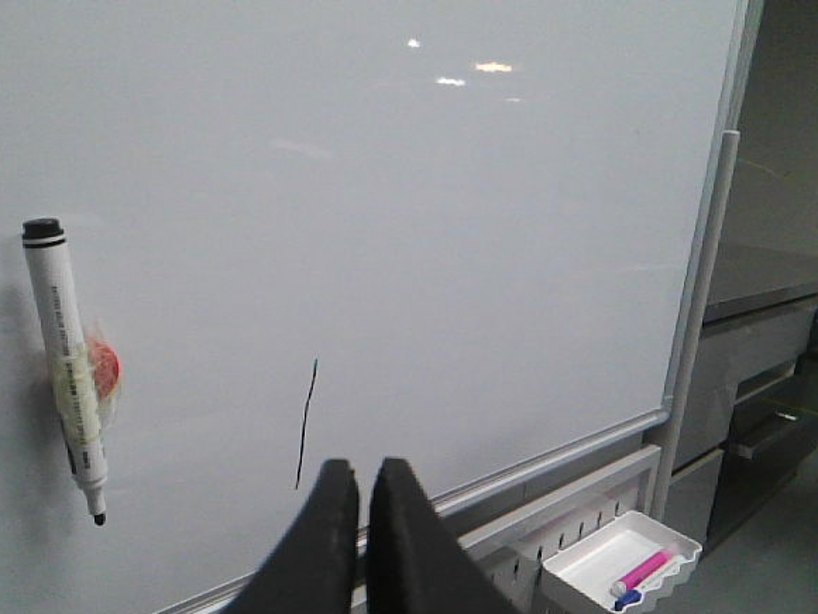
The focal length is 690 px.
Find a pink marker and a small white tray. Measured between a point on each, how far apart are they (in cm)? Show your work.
Pink marker: at (635, 578), depth ≈ 70.0 cm
Small white tray: at (578, 575), depth ≈ 68.9 cm
Gap in the image plane ≈ 6.0 cm
Depth gap = 70.0 - 68.9 = 1.1 cm
Total distance = sqrt(gap in the image plane^2 + depth gap^2) = sqrt(6.0^2 + 1.1^2) = 6.1 cm
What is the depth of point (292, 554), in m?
0.08
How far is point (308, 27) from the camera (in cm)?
35.0
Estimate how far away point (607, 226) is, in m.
0.61
